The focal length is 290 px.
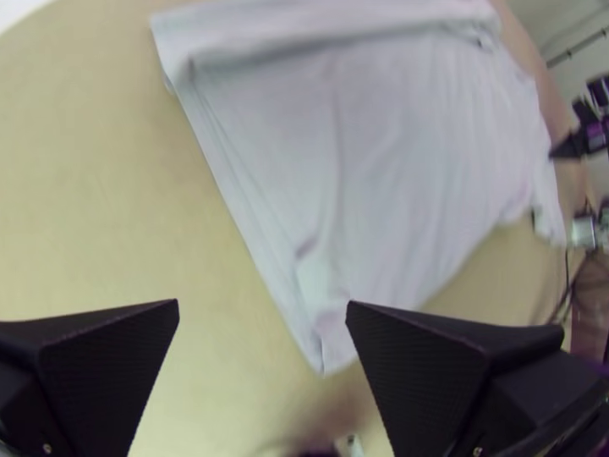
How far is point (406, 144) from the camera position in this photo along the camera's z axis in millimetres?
301

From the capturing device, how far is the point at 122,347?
0.060 meters

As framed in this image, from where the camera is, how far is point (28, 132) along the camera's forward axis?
7.38 inches

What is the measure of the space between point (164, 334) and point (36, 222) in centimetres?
23.0

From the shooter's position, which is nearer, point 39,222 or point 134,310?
point 134,310

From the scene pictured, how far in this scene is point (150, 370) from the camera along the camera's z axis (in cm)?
7.4

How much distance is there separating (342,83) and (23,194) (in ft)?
1.160

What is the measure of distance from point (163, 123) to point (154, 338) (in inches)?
8.60

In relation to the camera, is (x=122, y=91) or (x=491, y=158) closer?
(x=122, y=91)

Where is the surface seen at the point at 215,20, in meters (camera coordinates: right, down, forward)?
(-0.090, -0.234, 0.254)

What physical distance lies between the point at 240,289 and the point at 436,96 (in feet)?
1.090

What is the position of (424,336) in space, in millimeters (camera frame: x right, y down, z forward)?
(30, 26, 65)

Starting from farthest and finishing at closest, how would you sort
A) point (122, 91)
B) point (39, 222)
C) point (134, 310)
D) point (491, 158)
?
point (491, 158) > point (122, 91) > point (39, 222) > point (134, 310)

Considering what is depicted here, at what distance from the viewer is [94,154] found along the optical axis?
211 millimetres

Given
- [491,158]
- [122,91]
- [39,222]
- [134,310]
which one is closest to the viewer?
[134,310]

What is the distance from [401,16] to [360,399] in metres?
0.489

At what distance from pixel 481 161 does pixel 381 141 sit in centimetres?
16.9

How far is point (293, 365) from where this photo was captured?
244mm

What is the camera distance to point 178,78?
239mm

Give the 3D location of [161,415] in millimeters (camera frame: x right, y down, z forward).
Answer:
(-126, 175, 204)

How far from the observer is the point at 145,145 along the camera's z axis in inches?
8.90

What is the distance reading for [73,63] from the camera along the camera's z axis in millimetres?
205

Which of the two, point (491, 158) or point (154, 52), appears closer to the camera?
point (154, 52)
